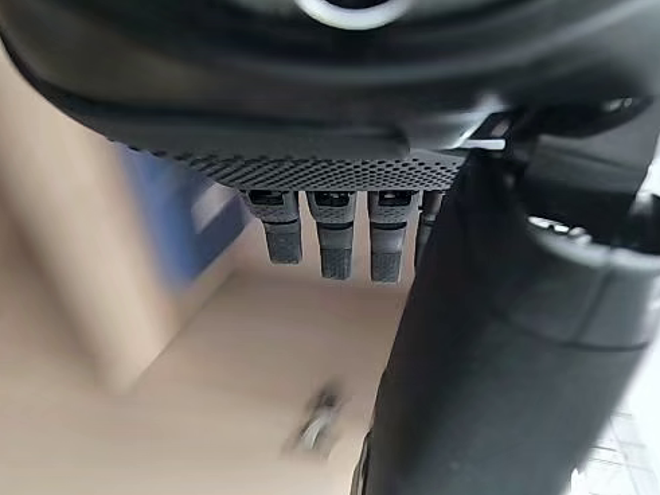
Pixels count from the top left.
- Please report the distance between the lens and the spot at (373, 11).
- Roughly 4.4 cm.
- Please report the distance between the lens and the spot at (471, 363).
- Roughly 5.9 cm.
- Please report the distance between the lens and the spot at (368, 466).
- Roughly 8.2 cm.
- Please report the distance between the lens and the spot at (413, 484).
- Roughly 7.2 cm.
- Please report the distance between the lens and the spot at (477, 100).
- Roughly 4.9 cm.
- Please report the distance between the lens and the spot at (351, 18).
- Roughly 4.5 cm.
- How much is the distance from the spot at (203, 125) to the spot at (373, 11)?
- Roughly 2.8 cm.
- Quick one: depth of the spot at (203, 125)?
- Depth: 5.9 cm.
